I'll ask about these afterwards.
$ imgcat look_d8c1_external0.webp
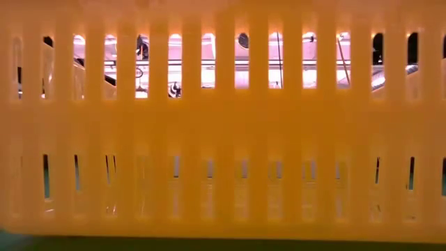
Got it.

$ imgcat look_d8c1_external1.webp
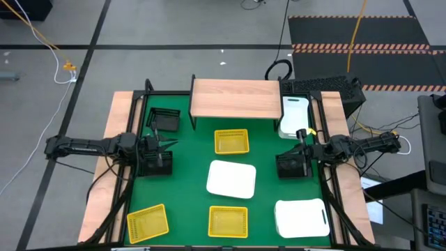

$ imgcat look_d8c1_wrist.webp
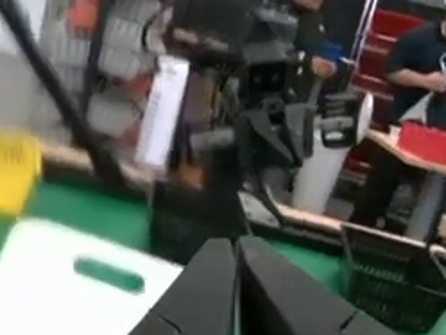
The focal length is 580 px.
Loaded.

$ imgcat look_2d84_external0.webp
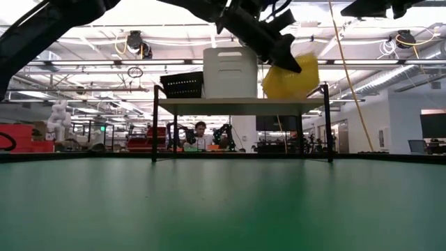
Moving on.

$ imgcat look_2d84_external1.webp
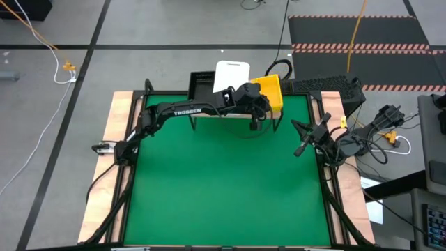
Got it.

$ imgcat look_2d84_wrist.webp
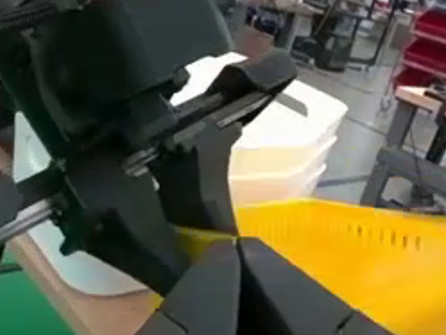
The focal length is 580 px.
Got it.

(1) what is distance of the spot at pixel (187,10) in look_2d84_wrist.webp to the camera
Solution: Maybe 7.9 inches.
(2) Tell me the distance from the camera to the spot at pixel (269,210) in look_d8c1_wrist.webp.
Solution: 31.3 inches from the camera.
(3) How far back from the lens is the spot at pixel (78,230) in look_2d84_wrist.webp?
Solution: 8.7 inches or so.
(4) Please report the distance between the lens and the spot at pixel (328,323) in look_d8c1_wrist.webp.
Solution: Approximately 2.8 inches.
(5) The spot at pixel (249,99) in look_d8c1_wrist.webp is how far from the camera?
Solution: Around 23.4 inches.
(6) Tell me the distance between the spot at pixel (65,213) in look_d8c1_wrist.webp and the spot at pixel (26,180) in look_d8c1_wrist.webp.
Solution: About 2.8 inches apart.
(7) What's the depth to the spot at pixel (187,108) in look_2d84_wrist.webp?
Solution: 9.9 inches from the camera.
